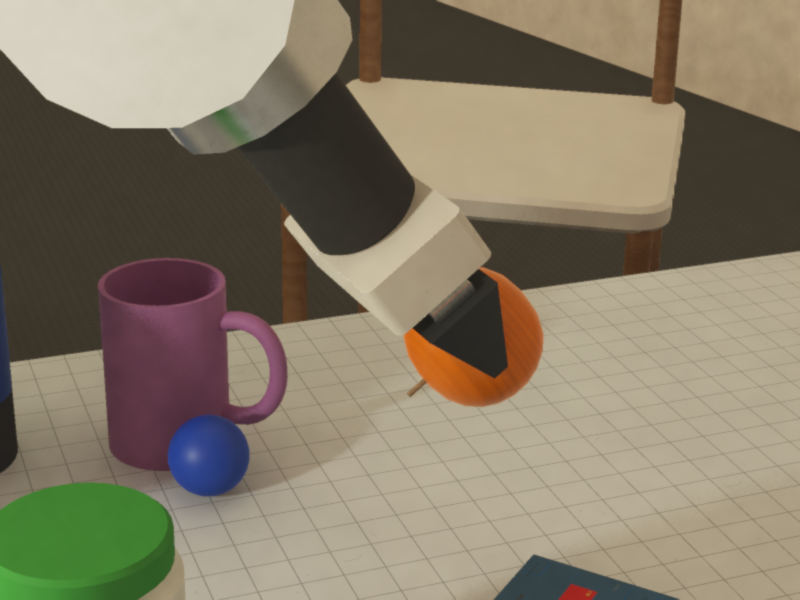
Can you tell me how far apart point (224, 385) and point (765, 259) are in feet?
1.524

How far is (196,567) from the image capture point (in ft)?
2.545

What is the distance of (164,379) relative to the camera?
83.8 cm

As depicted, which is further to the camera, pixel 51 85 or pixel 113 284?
pixel 113 284

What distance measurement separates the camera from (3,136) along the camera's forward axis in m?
3.299

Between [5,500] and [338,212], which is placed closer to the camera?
[338,212]

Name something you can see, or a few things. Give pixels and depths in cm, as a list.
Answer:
- mug (173, 355): 83.3 cm

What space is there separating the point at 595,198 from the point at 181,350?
91.6 centimetres

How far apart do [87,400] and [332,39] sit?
40.3cm

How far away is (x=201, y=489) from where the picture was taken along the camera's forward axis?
820 millimetres

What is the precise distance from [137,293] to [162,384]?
0.068 metres

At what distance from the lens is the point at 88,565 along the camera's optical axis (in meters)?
0.541

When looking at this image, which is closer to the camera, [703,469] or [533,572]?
[533,572]

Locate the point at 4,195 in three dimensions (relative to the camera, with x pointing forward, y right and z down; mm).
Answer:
(2978, -743, -196)

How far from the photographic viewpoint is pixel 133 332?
2.719ft

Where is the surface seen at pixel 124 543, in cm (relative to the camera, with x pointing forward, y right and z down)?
(55.4, -9.6, 8.5)

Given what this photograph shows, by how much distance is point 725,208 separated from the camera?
9.749 feet

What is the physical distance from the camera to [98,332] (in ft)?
7.987
